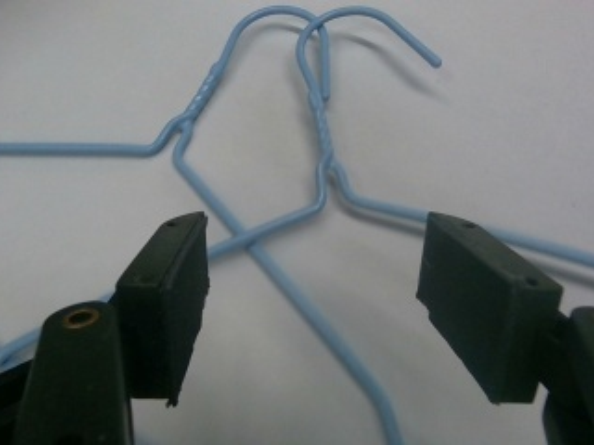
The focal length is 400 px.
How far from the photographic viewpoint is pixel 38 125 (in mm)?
188

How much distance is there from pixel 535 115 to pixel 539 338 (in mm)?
142

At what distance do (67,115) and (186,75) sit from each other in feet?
0.200

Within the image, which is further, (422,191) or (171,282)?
(422,191)

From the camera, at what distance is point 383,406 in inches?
5.27

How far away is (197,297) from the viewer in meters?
0.087

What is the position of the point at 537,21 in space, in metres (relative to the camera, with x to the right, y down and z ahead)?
(0.119, -0.100, 0.204)

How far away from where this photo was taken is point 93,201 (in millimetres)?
170

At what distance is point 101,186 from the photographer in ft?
0.569

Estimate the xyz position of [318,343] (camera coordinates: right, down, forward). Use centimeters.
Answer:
(0.7, 4.3, 14.4)

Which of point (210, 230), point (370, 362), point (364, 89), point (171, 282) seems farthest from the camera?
point (364, 89)

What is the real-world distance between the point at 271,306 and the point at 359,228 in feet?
0.150

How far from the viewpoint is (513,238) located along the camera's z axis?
15.7 centimetres

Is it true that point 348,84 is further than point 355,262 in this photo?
Yes

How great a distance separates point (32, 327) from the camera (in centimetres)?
14.9

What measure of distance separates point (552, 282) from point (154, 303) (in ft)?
0.224

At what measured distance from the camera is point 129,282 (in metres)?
0.067
